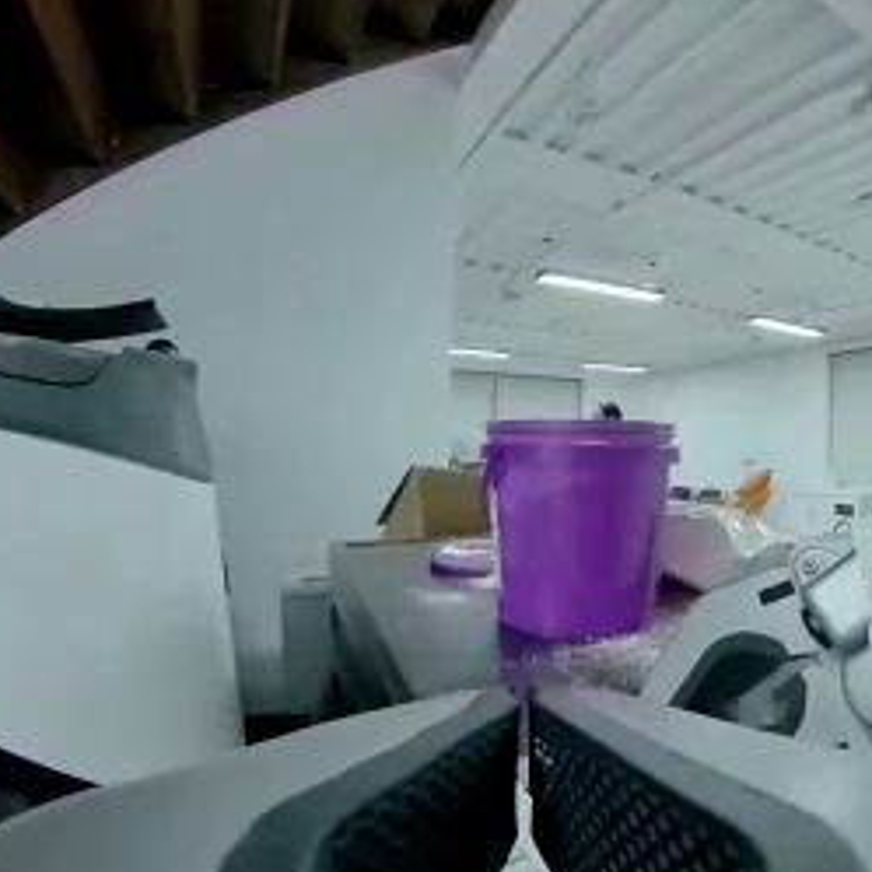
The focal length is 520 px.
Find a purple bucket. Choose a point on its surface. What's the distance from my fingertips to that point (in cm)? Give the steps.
Where the fingertips would meet: at (550, 668), depth ≈ 11.0 cm
Purple bucket: at (579, 527), depth ≈ 37.0 cm
Ahead = object depth − fingertip depth = 37.0 − 11.0 = 26.0 cm
Right of the fingertips ≈ 3.9 cm
Down from the fingertips ≈ 1.8 cm
Total distance = √(ahead² + right² + down²) = √(26.0² + 3.9² + 1.8²) = 26.4 cm
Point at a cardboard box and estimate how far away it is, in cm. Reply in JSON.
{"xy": [436, 499], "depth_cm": 125.6}
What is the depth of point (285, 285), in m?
1.54
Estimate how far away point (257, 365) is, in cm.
151.5
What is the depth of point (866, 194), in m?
2.73
